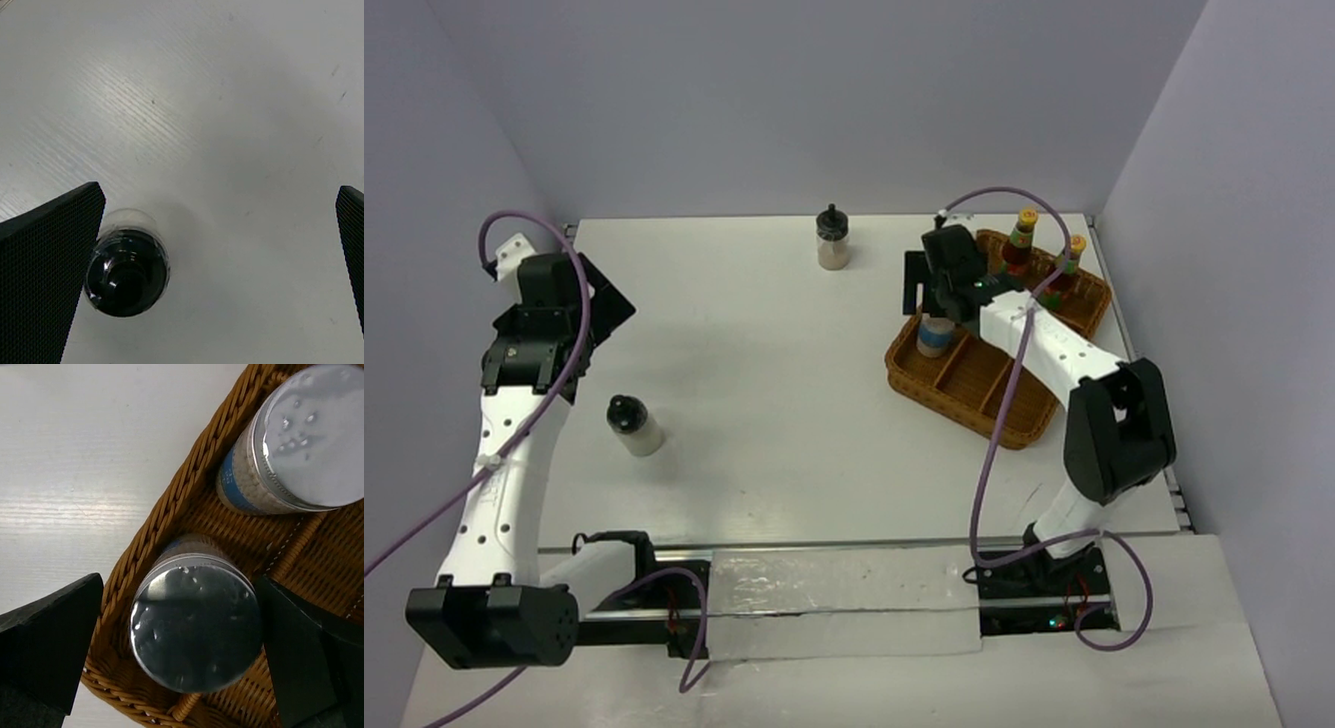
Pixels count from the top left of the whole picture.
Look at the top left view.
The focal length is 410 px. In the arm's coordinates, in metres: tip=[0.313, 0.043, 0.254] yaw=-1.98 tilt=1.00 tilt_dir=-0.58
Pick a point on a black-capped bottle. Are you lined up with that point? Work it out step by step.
Black-capped bottle: pixel (127, 271)
Going straight down, the gripper lands at: (162, 185)
Offset right in the image ≈ -0.030 m
Offset up in the image ≈ -0.052 m
Image right, in the arm's axes = (cos(yaw), sin(yaw)) = (cos(-1.98), sin(-1.98)) = (-0.398, -0.917)
Image up, in the arm's axes = (-sin(yaw), cos(yaw)) = (0.917, -0.398)
Move = offset right · image right + offset up · image up = -0.030 · (-0.398, -0.917) + (-0.052) · (0.917, -0.398) = (-0.036, 0.048) m
New position = tip + move = (0.313, 0.043) + (-0.036, 0.048) = (0.277, 0.091) m
Length of the move = √((-0.036)² + 0.048²) = 0.060 m
Lined up (within 0.02 m)? 0.060 ≥ 0.02, so no
